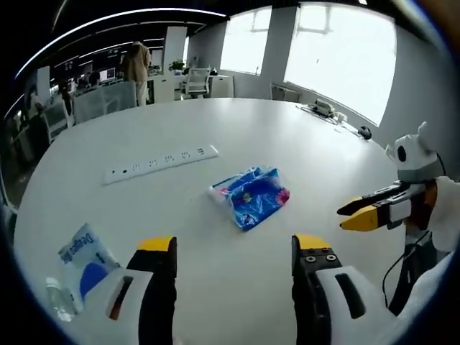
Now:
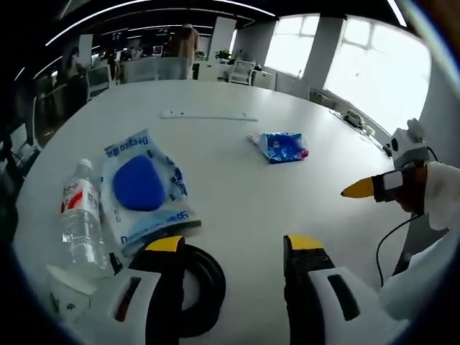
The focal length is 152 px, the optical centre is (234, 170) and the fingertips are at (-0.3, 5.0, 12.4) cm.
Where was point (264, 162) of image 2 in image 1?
[235, 232]
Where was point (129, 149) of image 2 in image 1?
[78, 252]
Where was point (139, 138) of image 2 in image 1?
[83, 237]
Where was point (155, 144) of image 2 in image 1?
[100, 242]
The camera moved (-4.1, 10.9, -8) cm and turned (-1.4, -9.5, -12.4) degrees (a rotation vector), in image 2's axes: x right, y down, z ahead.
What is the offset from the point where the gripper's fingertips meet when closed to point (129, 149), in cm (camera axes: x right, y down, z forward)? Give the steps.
Match in image 1: (78, 252)
Lens distortion: too large to triangulate
Estimated depth: about 22.8 cm
Right of the camera: about -19.1 cm
Down from the camera: about -4.0 cm
From the fingertips = (right, down, depth) - fingertips = (-19.1, -4.0, 22.8) - (-0.3, 5.0, 12.4) = (-18.8, -9.0, 10.4) cm
Between the fingers? no
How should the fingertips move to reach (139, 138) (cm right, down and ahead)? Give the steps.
Match in image 1: (83, 237)
Lens distortion: too large to triangulate
Estimated depth: about 24.2 cm
Right of the camera: about -17.8 cm
Down from the camera: about -6.1 cm
From the fingertips = (right, down, depth) - fingertips = (-17.8, -6.1, 24.2) - (-0.3, 5.0, 12.4) = (-17.5, -11.1, 11.8) cm
Between the fingers? no
